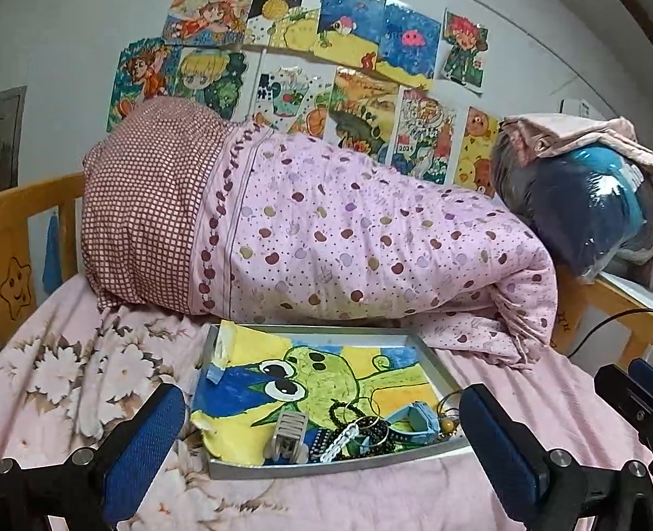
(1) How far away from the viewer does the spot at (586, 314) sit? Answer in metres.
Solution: Its depth is about 0.553 m.
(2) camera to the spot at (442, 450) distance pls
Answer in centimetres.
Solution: About 33.3 cm from the camera.
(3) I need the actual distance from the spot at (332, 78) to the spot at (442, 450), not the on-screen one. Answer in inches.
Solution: Roughly 46.2 in in a straight line.
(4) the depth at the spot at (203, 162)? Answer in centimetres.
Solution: 50.7 cm or so.
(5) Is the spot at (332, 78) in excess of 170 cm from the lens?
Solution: no
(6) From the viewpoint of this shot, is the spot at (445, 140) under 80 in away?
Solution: yes
